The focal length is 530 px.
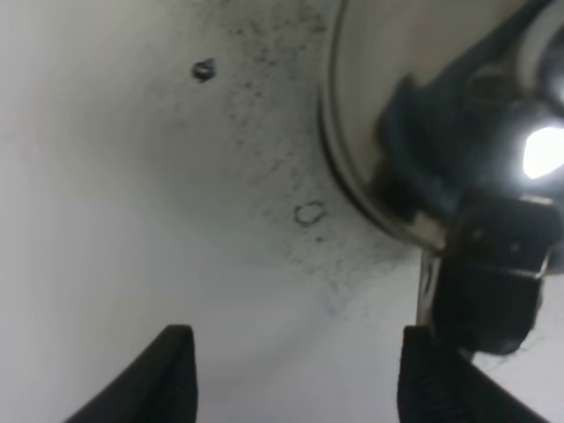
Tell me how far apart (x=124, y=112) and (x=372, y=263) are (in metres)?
0.105

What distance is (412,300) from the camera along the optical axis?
188 mm

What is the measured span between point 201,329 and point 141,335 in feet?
0.080

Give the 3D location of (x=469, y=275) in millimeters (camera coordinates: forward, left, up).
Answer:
(95, -32, -11)

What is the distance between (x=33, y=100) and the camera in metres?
0.201

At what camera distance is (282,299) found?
19.6cm

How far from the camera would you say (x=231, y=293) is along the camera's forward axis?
0.199m

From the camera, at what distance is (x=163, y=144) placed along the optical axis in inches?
7.70

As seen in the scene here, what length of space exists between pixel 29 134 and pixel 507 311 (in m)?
0.180

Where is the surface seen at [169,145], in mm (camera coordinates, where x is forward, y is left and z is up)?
(195, 42, 25)

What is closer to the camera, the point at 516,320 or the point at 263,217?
the point at 516,320

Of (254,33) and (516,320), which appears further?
(254,33)

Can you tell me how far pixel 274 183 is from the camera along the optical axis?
0.626 ft

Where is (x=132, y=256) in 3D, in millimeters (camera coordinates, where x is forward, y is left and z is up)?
(204, 58, -15)

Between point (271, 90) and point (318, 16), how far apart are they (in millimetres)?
29

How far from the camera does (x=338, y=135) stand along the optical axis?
0.099m

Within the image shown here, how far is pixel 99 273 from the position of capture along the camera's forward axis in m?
0.207

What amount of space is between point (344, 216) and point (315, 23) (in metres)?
0.066

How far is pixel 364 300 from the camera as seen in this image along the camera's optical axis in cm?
19.1

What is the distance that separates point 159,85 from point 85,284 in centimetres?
8.1
